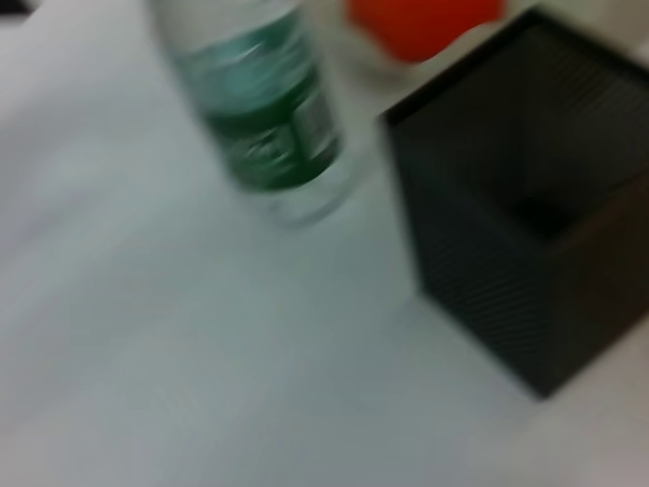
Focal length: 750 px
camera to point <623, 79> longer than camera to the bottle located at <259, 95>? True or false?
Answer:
false
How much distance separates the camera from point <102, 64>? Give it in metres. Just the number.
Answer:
0.481
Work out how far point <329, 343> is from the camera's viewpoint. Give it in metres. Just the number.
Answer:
0.324
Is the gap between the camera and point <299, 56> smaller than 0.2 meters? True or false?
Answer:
false
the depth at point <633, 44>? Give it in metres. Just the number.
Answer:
0.389
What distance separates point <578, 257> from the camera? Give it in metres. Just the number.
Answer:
0.218
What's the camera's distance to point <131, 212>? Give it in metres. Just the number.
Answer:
0.395
